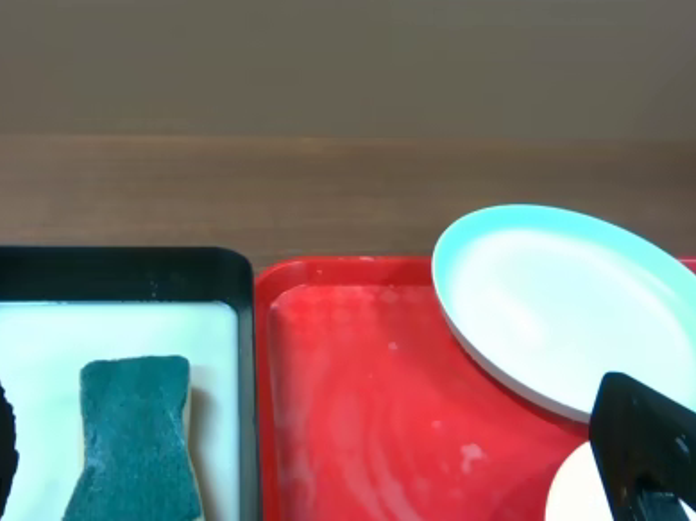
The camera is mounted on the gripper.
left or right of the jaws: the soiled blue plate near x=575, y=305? Going by the photo, right.
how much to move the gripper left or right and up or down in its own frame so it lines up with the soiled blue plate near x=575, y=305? To center the soiled blue plate near x=575, y=305 on the tool axis, the gripper moves 183 mm right and 162 mm down.
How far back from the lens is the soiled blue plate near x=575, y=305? That's 389 mm.
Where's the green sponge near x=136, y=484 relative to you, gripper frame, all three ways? 66 mm left, 133 mm down and 88 mm forward to reach the green sponge near x=136, y=484.
